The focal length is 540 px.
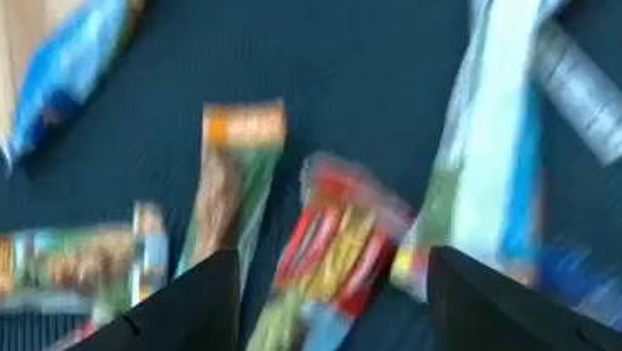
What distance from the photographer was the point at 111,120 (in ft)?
0.902

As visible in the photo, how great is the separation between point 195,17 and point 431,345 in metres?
0.198

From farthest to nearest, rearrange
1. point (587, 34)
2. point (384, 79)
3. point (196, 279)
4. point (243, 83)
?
point (243, 83)
point (384, 79)
point (587, 34)
point (196, 279)

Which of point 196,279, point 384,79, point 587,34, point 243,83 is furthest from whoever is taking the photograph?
point 243,83

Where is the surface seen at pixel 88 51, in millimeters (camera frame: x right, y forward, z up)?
(-113, 270, 63)

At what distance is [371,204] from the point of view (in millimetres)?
177

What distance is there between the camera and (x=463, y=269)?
94mm

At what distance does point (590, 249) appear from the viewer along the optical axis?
16.1cm

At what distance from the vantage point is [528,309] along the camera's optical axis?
0.253 ft

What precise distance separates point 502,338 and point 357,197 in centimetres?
10.3

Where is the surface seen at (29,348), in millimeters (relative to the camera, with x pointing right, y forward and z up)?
(-126, 236, -77)

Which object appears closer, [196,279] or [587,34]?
[196,279]

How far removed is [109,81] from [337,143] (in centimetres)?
14.5

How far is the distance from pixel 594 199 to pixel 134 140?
19.7 centimetres

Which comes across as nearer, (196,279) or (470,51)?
(196,279)

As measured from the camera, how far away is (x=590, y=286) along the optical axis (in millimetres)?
147

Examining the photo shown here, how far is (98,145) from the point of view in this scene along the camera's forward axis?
272mm

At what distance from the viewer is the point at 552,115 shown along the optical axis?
0.596ft

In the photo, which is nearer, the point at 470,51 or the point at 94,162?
the point at 470,51

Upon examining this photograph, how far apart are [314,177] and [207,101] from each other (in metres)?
0.091

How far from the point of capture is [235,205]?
0.649 feet

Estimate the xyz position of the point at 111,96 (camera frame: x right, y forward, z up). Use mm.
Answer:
(-106, 282, 42)

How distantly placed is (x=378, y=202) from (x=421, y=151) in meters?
0.032
